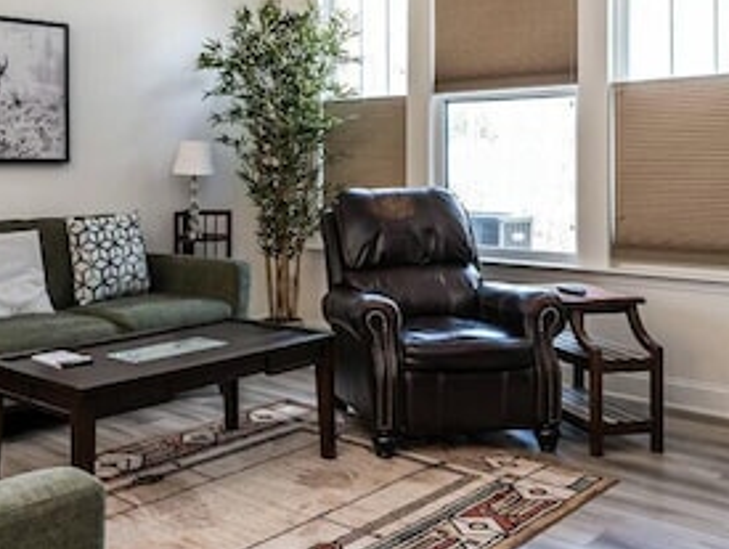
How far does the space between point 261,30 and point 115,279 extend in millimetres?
1717

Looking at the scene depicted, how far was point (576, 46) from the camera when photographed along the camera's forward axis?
4679mm

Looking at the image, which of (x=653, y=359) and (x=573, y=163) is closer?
(x=653, y=359)

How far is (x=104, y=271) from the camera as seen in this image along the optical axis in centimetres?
453

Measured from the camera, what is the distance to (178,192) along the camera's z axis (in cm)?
540

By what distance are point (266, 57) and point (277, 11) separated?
314 mm

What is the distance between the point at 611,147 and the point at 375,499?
7.49ft

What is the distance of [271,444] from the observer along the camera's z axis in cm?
382

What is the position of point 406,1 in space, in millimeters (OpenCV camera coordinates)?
(249, -1613, 5273)

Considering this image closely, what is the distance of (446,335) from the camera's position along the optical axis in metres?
3.79

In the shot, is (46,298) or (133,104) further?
(133,104)

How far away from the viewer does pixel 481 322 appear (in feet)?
13.7

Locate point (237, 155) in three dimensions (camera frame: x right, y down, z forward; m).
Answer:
(-0.81, -0.76, 5.70)

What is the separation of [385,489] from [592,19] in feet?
8.51

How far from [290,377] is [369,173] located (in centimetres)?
135

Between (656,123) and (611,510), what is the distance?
6.58 ft

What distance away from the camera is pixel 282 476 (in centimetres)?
345

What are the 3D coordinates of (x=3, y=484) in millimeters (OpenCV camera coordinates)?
(-587, 339, 1467)

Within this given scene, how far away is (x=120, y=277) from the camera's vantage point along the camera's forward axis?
181 inches

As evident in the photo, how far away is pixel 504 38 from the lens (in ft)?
16.2

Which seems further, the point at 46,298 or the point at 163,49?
the point at 163,49
